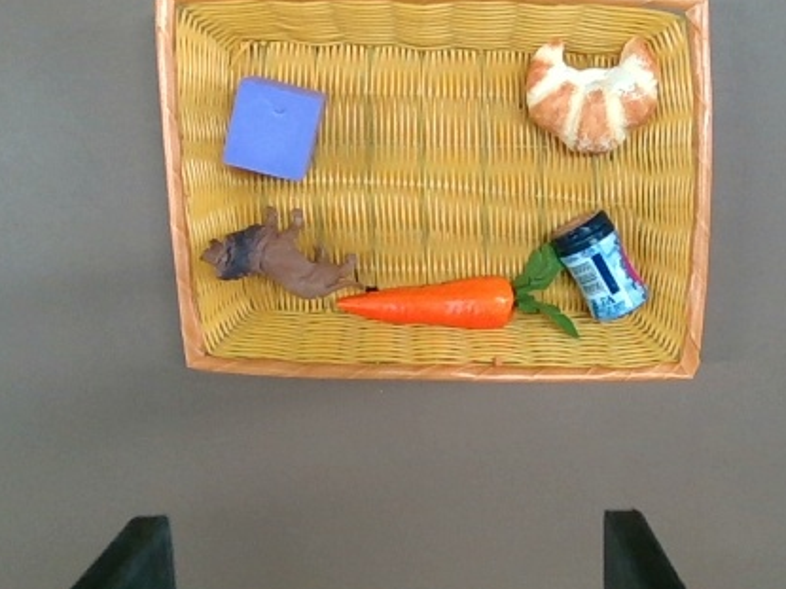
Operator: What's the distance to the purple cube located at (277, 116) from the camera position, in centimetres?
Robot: 52.5 cm
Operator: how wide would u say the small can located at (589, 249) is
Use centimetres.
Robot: 4.2 cm
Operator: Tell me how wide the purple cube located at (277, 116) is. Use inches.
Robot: 2.4 in
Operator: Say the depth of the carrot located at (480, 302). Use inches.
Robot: 22.8 in
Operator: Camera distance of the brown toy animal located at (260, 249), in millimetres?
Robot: 552 mm
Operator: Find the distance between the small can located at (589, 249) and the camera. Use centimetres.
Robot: 55.9 cm
